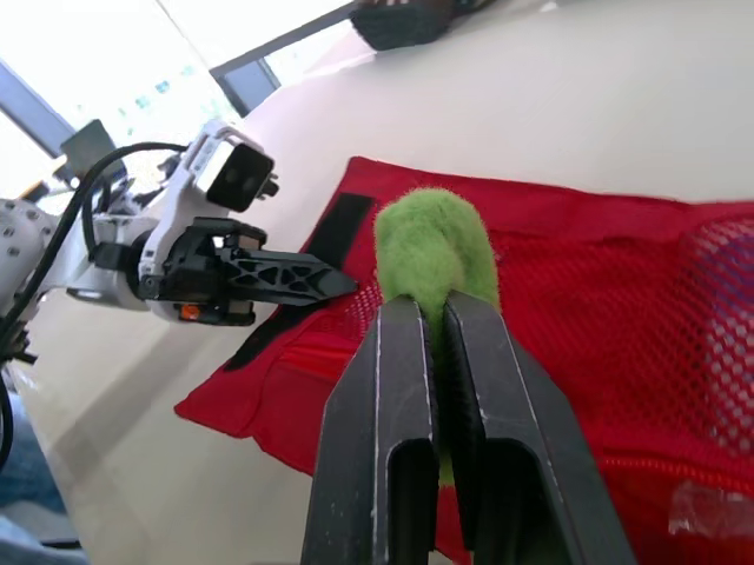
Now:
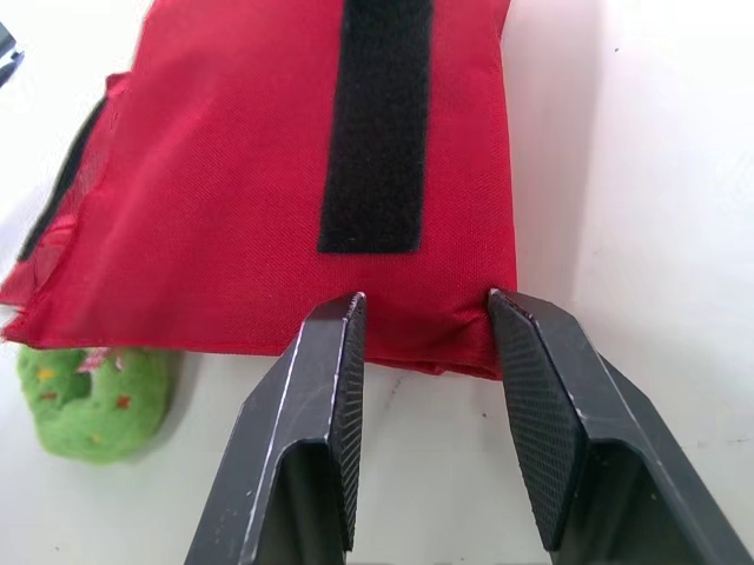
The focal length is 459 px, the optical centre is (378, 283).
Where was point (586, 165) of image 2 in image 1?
out of view
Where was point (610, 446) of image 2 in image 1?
on the gripper
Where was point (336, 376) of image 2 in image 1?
on the gripper
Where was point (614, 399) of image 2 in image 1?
on the gripper
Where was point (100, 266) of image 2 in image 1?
hidden
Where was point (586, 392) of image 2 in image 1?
on the gripper
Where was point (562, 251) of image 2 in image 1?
out of view
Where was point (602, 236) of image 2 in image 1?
out of view
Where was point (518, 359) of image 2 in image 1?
on the gripper
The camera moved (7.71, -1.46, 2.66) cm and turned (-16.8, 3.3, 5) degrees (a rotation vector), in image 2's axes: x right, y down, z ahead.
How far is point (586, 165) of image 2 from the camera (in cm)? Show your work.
In image 1: out of view, so can't triangulate
Depth ≈ 12.8 cm
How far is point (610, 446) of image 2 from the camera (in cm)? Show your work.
In image 1: it moves with the camera, so can't triangulate
Depth ≈ 5.7 cm
